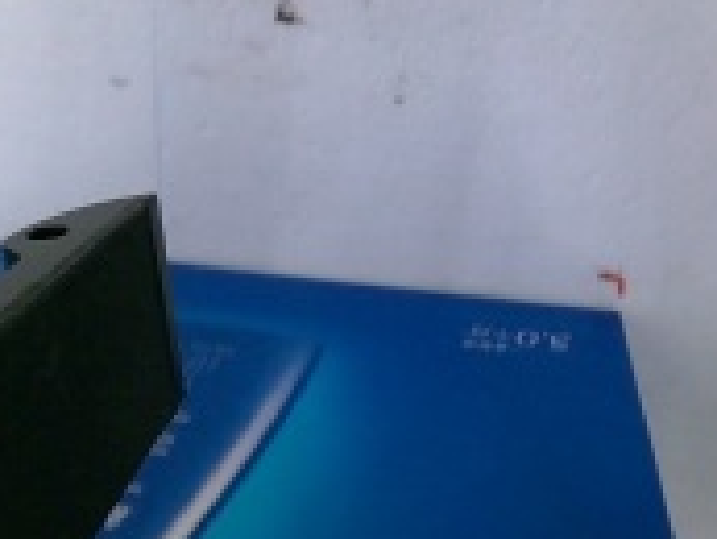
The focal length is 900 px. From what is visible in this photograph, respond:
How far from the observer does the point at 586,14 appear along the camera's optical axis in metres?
0.262

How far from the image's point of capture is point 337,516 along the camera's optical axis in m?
0.199

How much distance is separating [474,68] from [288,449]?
0.128 m

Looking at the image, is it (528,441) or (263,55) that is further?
(263,55)

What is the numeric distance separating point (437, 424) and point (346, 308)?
2.71 inches

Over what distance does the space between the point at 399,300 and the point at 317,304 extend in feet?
0.087

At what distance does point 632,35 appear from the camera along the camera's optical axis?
0.860ft

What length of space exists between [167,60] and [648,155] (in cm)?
15.3

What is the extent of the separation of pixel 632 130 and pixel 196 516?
169 mm

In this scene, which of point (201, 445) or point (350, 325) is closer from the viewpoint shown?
point (201, 445)

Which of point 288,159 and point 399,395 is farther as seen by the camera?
point 288,159

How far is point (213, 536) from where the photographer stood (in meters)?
0.193

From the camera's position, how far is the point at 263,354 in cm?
26.1

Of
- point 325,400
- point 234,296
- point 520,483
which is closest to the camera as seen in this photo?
point 520,483

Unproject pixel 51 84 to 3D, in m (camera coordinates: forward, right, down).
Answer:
(0.297, -0.093, -0.058)

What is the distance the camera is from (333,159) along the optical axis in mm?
292

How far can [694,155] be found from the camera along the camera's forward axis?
0.895 feet

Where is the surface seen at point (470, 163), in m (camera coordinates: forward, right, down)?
(0.285, 0.036, -0.034)

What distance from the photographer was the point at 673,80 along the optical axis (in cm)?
26.5

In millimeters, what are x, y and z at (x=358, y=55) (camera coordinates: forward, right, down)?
(278, 1, -66)

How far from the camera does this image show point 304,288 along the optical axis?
301 mm

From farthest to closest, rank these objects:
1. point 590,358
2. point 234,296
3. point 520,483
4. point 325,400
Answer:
point 234,296, point 590,358, point 325,400, point 520,483

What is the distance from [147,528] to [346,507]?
0.130 ft
